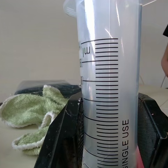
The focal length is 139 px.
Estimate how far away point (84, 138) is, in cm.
8.4
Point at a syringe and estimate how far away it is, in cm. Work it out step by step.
Pixel: (110, 88)
Endpoints: (81, 84), (138, 84)
Span in the image = 138 - 81 = 57 px
Real span: about 3.2 cm
Depth = focal length * real span / span in the image = 139 * 3.2 / 57 = 7.8 cm
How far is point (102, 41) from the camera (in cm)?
6.9
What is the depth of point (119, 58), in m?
0.07
